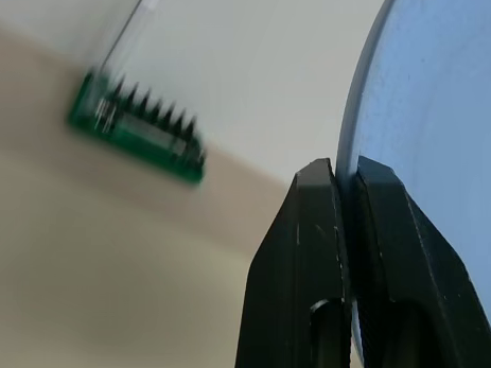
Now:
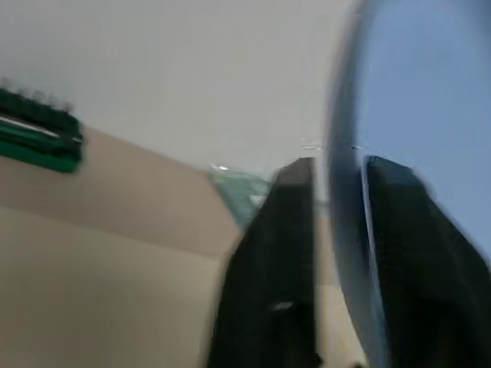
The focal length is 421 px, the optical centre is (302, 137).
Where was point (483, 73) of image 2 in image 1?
out of view
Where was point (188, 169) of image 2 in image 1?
hidden
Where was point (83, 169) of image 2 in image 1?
[203, 184]
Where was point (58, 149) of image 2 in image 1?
[186, 163]
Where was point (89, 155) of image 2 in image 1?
[208, 171]
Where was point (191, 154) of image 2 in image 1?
hidden
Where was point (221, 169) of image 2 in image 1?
hidden
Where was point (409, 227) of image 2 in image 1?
on the gripper
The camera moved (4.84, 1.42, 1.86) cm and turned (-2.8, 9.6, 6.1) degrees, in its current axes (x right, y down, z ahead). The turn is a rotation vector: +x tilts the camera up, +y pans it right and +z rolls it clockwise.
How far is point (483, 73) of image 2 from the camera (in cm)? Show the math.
Same point in image 1: out of view, so can't triangulate
Estimated depth: about 18.5 cm
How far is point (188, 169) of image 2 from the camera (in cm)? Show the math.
Same point in image 1: hidden, so can't triangulate
Estimated depth: about 64.1 cm
